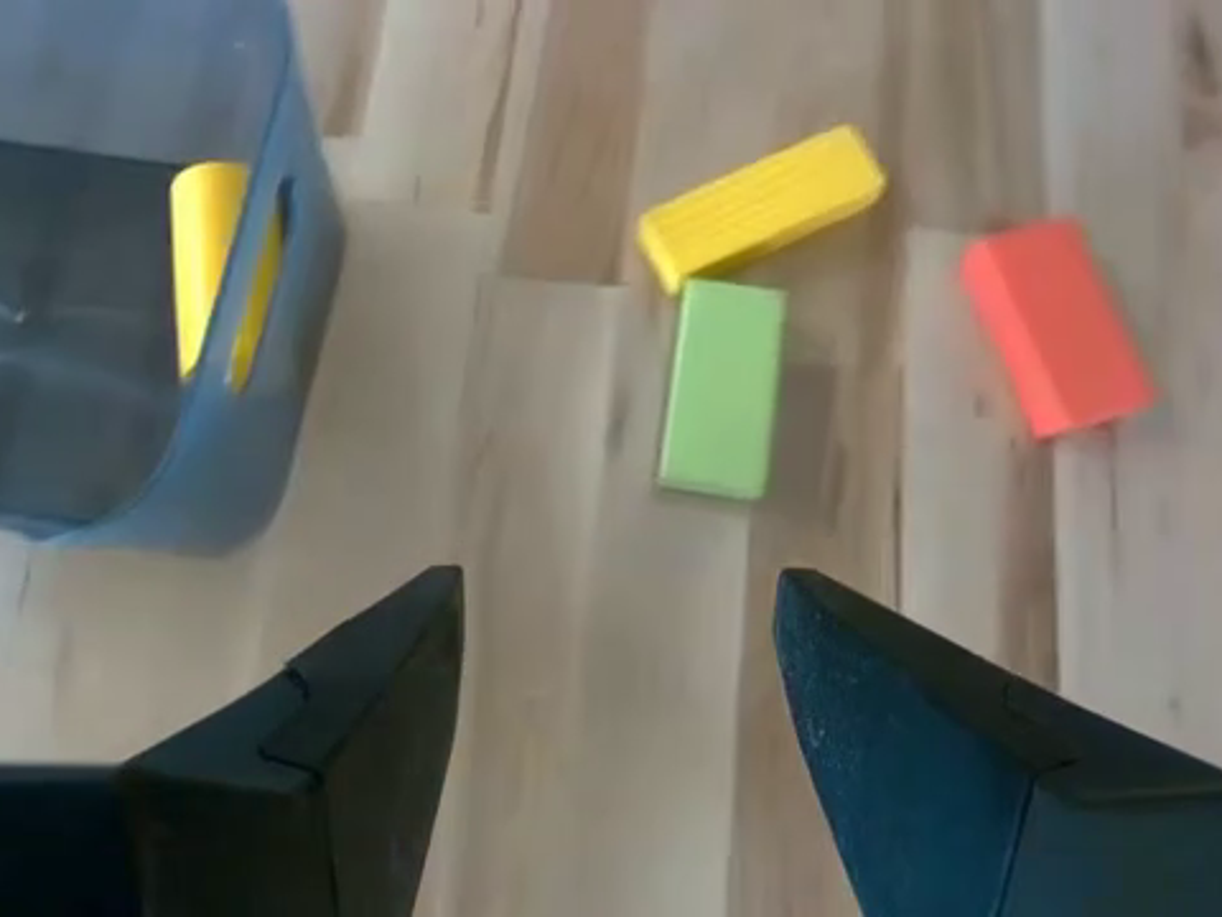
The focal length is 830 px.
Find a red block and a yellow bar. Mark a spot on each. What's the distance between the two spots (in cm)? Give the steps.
Red block: at (1057, 324), depth ≈ 23.4 cm
Yellow bar: at (762, 207), depth ≈ 24.4 cm
Gap across the image ≈ 9.0 cm
Depth gap = 24.4 - 23.4 = 1.0 cm
Straight-line distance = √(gap across the image² + depth gap²) = √(9.0² + 1.0²) = 9.1 cm
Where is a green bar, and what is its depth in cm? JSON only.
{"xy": [721, 385], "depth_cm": 23.3}
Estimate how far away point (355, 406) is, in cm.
24.6
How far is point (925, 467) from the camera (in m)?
0.238
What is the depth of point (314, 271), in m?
0.228
